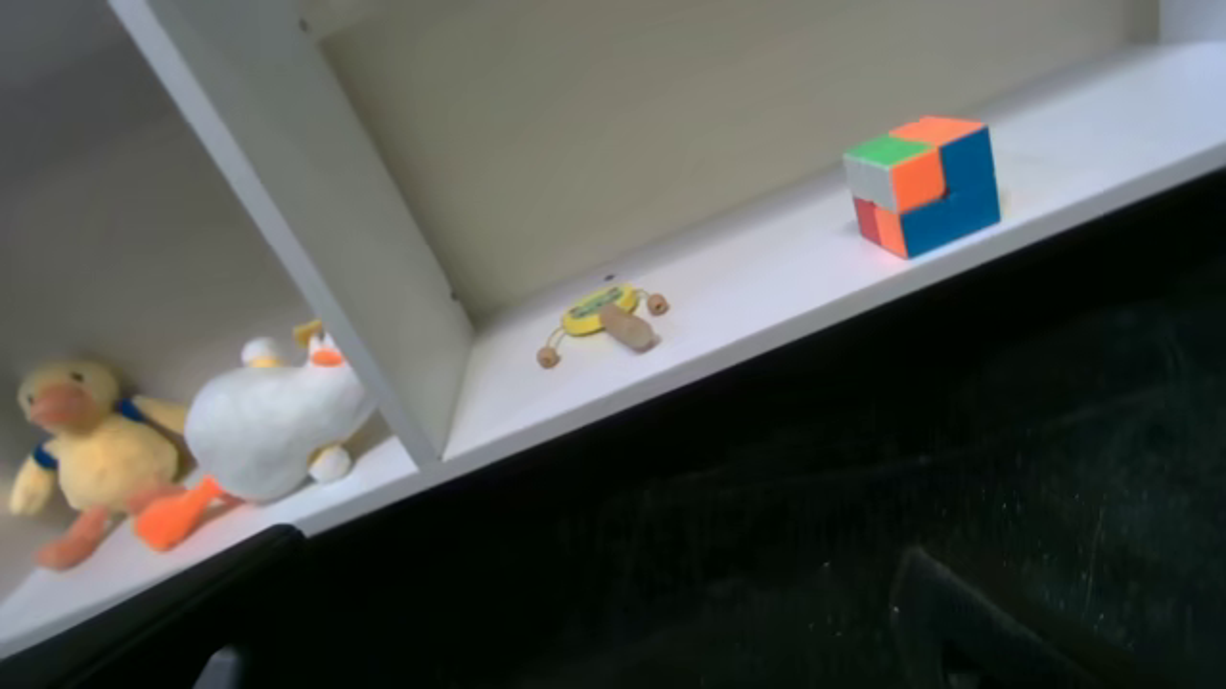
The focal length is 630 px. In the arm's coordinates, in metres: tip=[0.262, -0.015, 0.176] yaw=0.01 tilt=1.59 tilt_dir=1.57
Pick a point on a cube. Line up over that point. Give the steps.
Cube: at (926, 182)
Where the gripper would land: below the image
Gap right in the image ≈ 0.136 m
Gap up in the image ≈ 0.227 m
Image right, in the arm's axes = (cos(yaw), sin(yaw)) = (cos(0.01), sin(0.01)) = (1.000, 0.010)
Image up, in the arm's axes = (-sin(yaw), cos(yaw)) = (-0.010, 1.000)
Move = gap right × image right + gap up × image up = 0.136 × (1.000, 0.010) + 0.227 × (-0.010, 1.000) = (0.134, 0.228) m
Target = tip + move = (0.262, -0.015) + (0.134, 0.228) = (0.396, 0.213) m
Length of the move = √(0.134² + 0.228²) = 0.264 m
Already lined up (within 0.02 m)? 0.264 ≥ 0.02, so no
